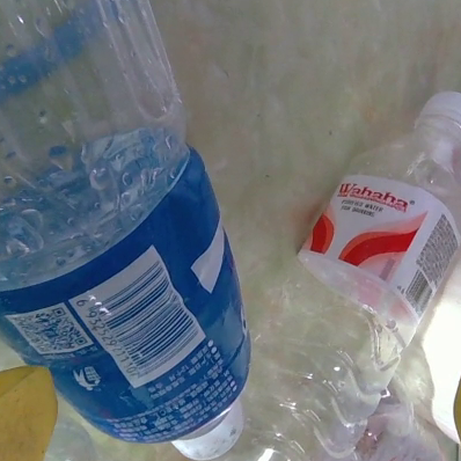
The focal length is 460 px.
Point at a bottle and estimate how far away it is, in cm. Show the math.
Pixel: (383, 243)
Edges: (349, 174), (459, 234)
Span in the image = √((459 - 349)² + (234 - 174)²) = 125 px
Actual span ≈ 6.0 cm
Distance = focal length × actual span / span in the image = 460 × 6.0 / 125 = 22.1 cm
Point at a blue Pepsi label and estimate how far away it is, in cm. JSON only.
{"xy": [139, 336], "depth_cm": 10.3}
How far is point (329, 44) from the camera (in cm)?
21.5
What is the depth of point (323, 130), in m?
0.228
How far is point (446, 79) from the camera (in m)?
0.302
